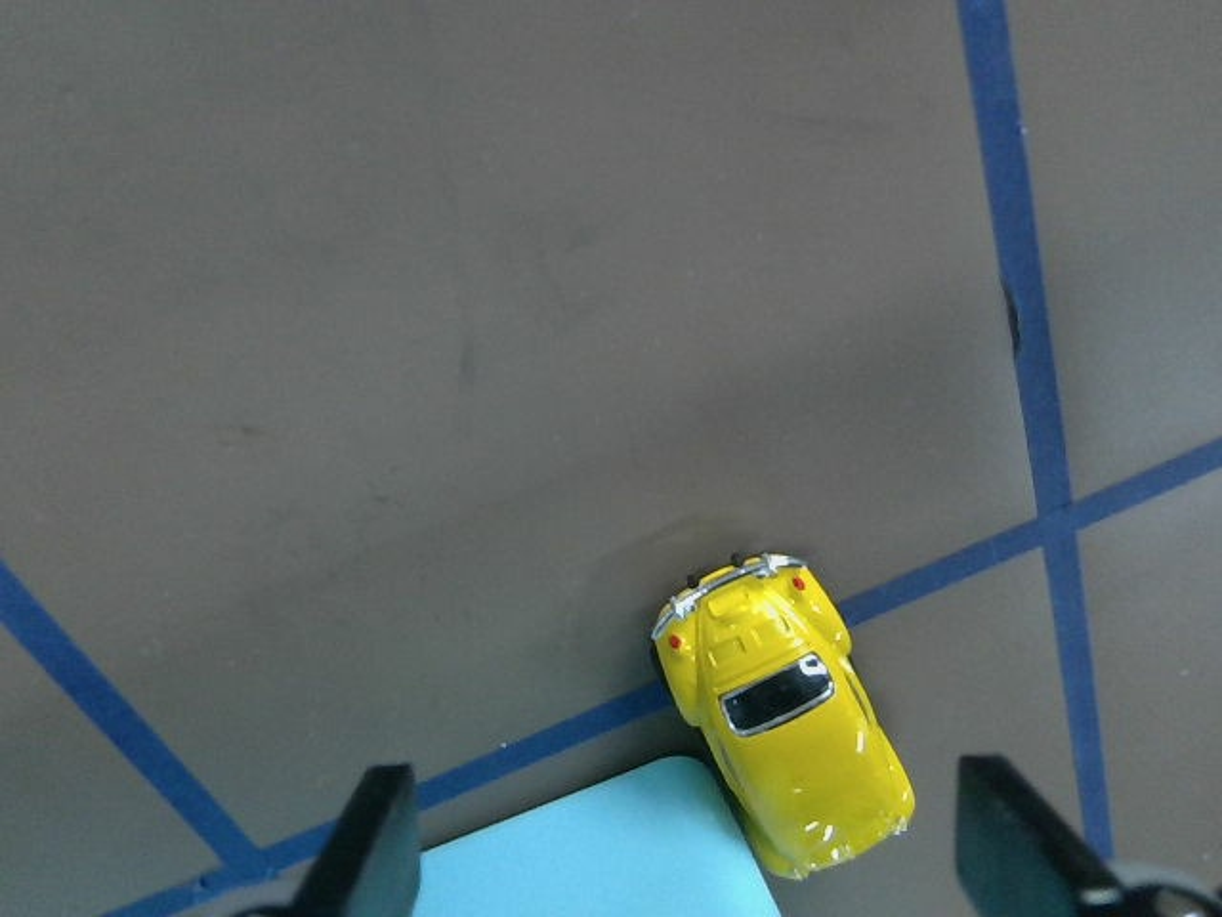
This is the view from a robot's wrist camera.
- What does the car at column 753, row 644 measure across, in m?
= 0.04
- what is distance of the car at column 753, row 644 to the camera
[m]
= 0.21
